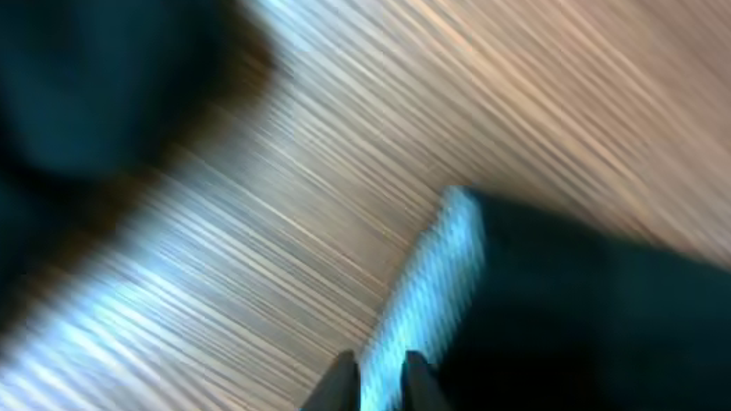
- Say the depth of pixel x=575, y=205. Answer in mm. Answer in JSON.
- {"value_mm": 135}
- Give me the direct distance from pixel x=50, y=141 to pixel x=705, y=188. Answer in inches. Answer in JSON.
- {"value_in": 6.7}
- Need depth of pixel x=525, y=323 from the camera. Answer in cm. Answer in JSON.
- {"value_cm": 13.0}
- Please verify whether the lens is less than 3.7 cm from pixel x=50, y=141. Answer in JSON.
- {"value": false}
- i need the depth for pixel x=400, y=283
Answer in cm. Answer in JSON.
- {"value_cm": 13.8}
